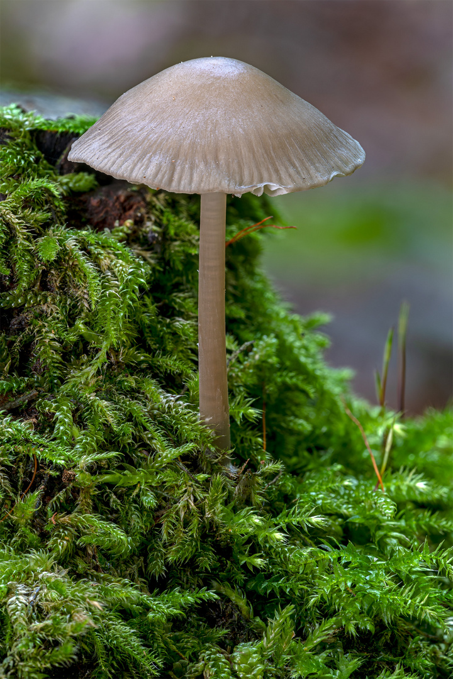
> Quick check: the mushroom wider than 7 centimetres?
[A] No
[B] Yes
A
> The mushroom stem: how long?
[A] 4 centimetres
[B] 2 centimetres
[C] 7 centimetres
A
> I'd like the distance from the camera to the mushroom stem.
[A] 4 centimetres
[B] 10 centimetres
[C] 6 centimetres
B
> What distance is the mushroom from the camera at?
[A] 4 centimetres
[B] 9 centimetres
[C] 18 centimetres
B
